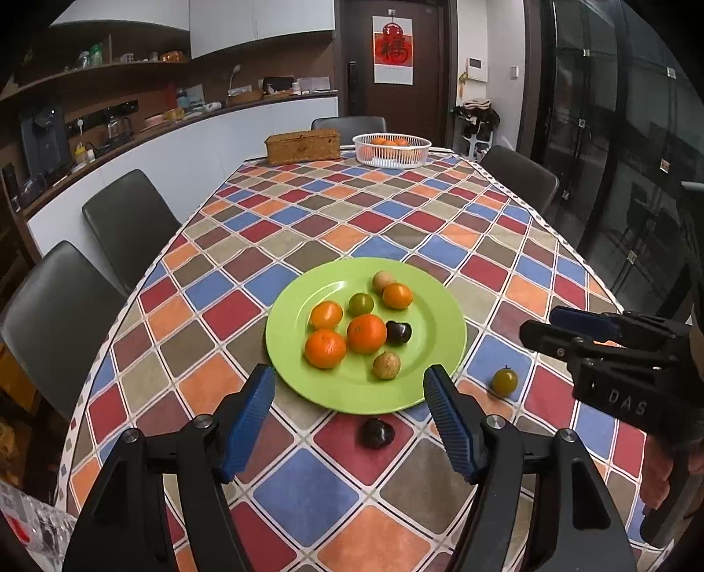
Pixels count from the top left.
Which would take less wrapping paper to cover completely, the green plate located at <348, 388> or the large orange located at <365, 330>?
the large orange

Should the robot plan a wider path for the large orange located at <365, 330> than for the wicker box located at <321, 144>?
no

